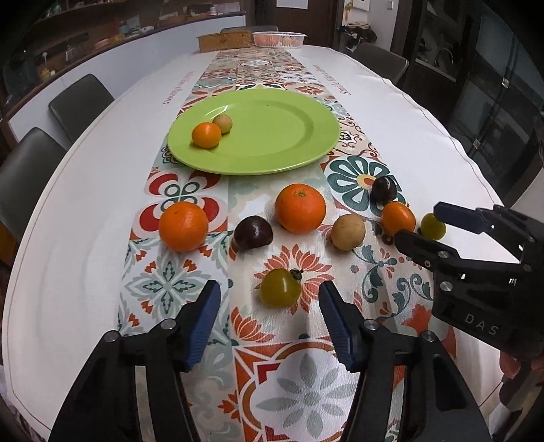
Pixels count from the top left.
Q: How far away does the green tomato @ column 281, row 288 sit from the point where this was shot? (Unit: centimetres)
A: The depth is 12.5 cm.
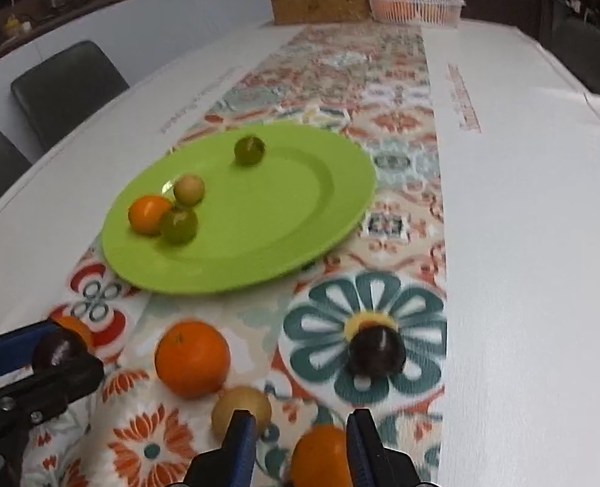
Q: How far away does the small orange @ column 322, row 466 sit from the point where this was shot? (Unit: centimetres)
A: The depth is 13.3 cm.
